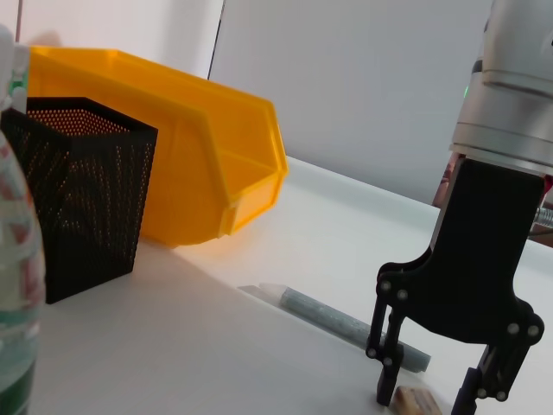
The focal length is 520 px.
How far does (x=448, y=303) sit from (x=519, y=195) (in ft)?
0.207

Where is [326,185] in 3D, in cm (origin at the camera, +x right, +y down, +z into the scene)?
(7.7, -3.4, 73.0)

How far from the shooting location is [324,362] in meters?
0.343

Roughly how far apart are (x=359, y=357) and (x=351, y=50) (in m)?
0.538

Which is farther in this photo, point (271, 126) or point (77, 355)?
point (271, 126)

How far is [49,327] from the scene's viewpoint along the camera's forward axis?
1.004 feet

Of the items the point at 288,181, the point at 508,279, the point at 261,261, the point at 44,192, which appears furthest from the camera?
the point at 288,181

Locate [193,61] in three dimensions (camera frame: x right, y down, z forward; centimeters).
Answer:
(-11.6, -22.3, 79.6)

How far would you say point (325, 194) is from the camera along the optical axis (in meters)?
0.694

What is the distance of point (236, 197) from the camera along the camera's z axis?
1.335ft

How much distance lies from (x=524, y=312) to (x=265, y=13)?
25.68 inches

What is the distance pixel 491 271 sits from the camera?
25.9 cm

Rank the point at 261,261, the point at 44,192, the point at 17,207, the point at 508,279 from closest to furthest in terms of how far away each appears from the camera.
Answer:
the point at 17,207 < the point at 508,279 < the point at 44,192 < the point at 261,261

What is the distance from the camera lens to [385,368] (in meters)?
0.310

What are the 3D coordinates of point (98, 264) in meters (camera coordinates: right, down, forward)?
(-0.113, 0.036, 0.349)

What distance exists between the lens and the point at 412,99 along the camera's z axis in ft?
2.521

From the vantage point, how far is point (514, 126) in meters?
0.248

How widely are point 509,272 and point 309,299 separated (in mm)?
166

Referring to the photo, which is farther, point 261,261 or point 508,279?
point 261,261

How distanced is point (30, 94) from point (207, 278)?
21.2 cm

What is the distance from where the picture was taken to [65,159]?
293 mm

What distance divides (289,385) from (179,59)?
56.3cm
